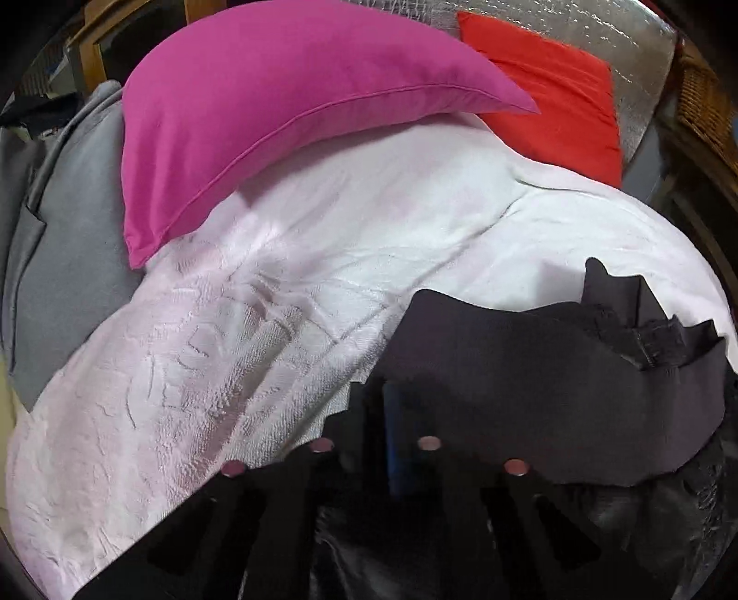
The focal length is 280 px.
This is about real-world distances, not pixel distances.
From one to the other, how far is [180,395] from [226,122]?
191mm

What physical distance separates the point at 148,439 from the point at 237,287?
147 mm

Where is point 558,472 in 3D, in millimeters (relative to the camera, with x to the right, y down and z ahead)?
(101, 83, 107)

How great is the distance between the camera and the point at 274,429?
6.00 inches

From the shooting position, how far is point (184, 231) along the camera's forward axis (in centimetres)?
14.8

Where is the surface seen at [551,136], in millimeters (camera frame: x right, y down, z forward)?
(352, -344, 375)

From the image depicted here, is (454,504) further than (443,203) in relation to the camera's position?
No

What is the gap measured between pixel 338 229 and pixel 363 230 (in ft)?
0.076

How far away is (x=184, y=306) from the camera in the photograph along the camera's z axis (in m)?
0.213

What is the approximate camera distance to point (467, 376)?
149 mm

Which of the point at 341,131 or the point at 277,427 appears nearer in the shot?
the point at 277,427

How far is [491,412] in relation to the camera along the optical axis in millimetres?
135

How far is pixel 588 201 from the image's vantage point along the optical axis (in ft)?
0.999

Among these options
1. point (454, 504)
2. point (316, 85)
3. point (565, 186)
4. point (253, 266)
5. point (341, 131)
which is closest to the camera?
point (454, 504)

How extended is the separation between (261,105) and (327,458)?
0.658 ft

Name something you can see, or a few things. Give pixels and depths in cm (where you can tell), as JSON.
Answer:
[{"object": "silver quilted panel", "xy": [599, 27]}, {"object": "white bedspread", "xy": [258, 350], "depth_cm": 18.6}, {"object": "red cushion", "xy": [553, 83]}, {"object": "dark garment", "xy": [553, 393], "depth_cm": 13.4}, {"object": "magenta pillow", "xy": [276, 106], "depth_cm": 14.3}, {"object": "grey garment", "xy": [69, 240]}]

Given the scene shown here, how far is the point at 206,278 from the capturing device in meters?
0.232

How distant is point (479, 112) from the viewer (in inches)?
9.43
